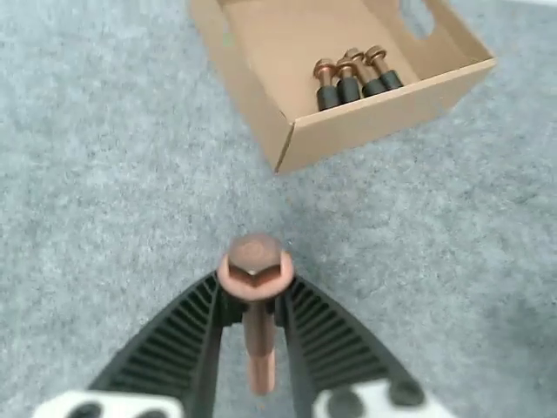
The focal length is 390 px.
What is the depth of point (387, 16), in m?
0.40
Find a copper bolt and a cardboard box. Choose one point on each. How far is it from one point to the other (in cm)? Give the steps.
Copper bolt: pixel (325, 67), depth ≈ 34.8 cm
Cardboard box: pixel (265, 45), depth ≈ 36.0 cm
Difference in the image plane ≈ 5.9 cm
Depth difference = 36.0 - 34.8 = 1.2 cm
Straight-line distance = sqrt(difference in the image plane^2 + depth difference^2) = sqrt(5.9^2 + 1.2^2) = 6.0 cm
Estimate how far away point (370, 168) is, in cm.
33.1
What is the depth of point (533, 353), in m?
0.29
